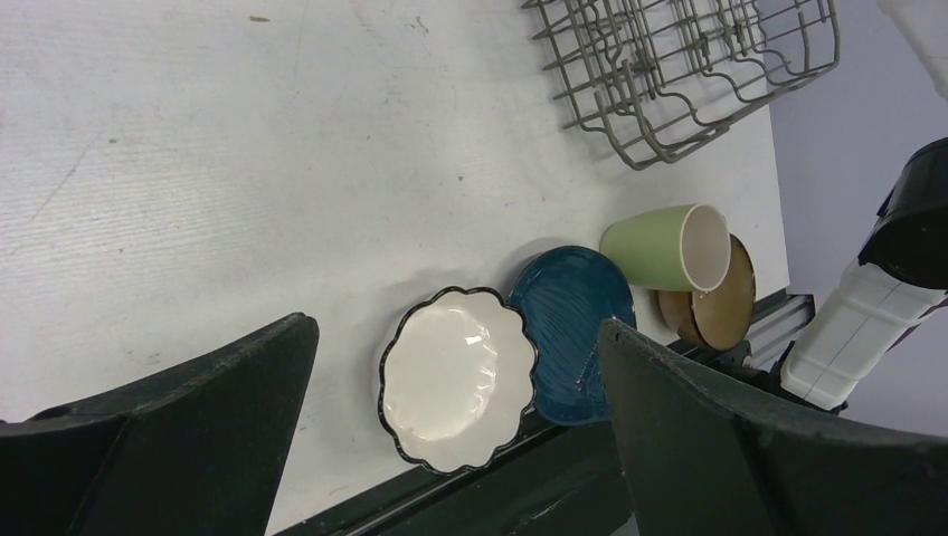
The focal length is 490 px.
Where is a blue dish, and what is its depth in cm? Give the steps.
Pixel: (570, 293)
Opposite edges: (557, 248), (600, 420)
Size in the image = √((600 - 557)² + (420 - 248)²) = 177 px
Physical size ≈ 17.3 cm
Depth = focal length × physical size / size in the image = 490 × 17.3 / 177 = 47.9 cm
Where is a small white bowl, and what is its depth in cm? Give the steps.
Pixel: (458, 356)
Opposite edges: (379, 377), (532, 383)
Size in the image = √((532 - 379)² + (383 - 377)²) = 153 px
Physical size ≈ 12.4 cm
Depth = focal length × physical size / size in the image = 490 × 12.4 / 153 = 39.7 cm
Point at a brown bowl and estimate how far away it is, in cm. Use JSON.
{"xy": [709, 315], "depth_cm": 54.3}
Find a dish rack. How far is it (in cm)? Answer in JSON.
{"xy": [673, 66], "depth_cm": 57.6}
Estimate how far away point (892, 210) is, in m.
0.312
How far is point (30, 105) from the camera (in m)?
0.261
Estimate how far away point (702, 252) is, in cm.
46.5
